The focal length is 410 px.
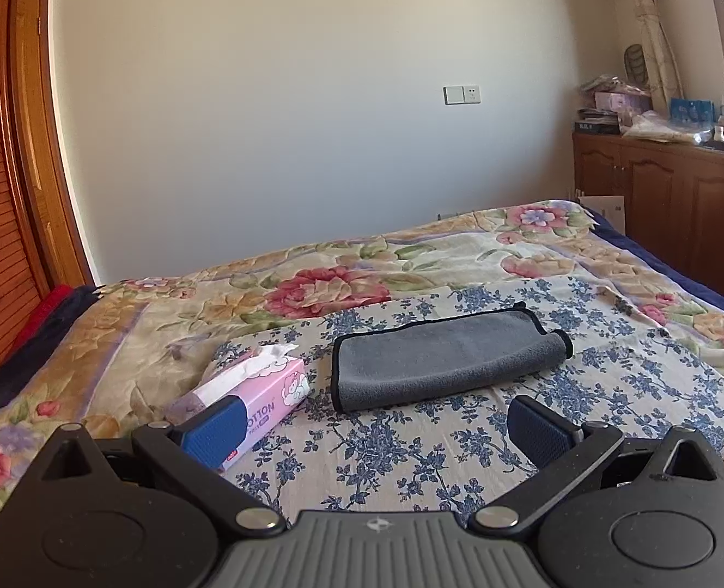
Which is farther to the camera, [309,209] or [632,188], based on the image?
[309,209]

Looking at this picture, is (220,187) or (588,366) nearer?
(588,366)

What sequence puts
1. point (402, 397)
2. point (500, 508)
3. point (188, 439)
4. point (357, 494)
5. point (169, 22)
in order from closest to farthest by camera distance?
point (500, 508) → point (188, 439) → point (357, 494) → point (402, 397) → point (169, 22)

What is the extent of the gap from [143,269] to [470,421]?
1.851 metres

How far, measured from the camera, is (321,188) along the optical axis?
1.749 m

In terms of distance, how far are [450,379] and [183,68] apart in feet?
5.726

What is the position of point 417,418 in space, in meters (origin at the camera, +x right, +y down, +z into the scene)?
(0.058, 0.133, 0.418)

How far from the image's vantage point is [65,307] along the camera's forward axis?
776mm

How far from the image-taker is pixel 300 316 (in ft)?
2.508

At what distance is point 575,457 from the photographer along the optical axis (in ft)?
0.249

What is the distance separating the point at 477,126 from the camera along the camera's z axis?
169.7cm

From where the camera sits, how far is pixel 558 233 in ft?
3.172

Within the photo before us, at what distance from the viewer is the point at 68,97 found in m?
1.405

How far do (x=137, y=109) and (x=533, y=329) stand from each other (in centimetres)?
182.7

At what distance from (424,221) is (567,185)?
2.573 ft

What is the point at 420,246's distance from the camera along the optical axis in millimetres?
1006

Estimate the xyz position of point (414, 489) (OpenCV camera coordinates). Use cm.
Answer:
(4.5, 17.2, 32.7)

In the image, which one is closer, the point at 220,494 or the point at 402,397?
the point at 220,494

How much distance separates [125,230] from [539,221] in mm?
1765

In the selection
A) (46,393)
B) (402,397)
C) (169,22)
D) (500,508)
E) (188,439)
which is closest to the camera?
(500,508)

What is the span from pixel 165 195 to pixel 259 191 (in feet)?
1.487

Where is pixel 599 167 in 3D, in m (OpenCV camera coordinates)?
(1.089, -0.596, 1.581)

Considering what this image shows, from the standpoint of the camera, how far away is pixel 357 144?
5.549 feet
